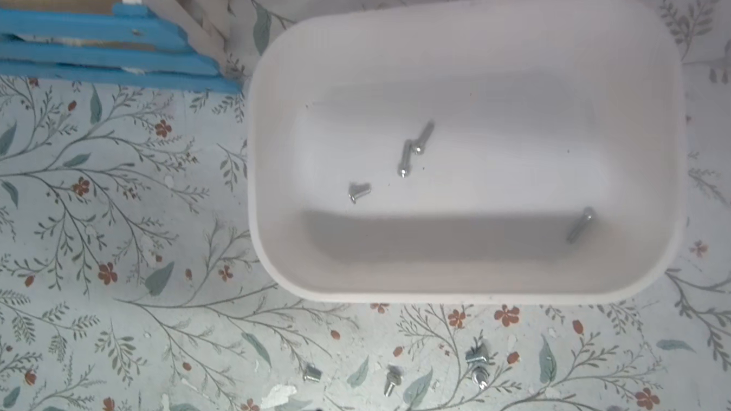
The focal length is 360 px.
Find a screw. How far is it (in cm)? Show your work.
Pixel: (588, 216)
Endpoints: (567, 240), (593, 209)
Size in the image = √((593 − 567)² + (240 − 209)²) = 40 px
Real size ≈ 2.7 cm
Depth = focal length × real size ÷ size in the image = 360 × 2.7 ÷ 40 = 24.3 cm
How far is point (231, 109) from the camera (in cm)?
30.8
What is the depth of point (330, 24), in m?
0.22
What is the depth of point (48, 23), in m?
0.22
